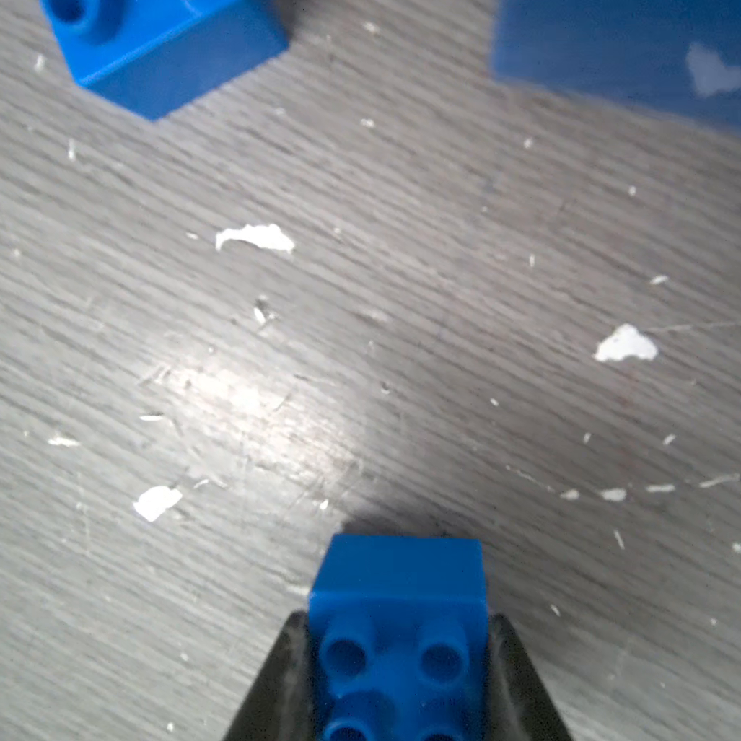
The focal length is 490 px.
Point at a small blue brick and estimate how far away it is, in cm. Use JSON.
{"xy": [399, 594], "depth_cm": 8.2}
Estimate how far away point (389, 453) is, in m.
0.10
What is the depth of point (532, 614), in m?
0.10
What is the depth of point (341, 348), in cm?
9.8
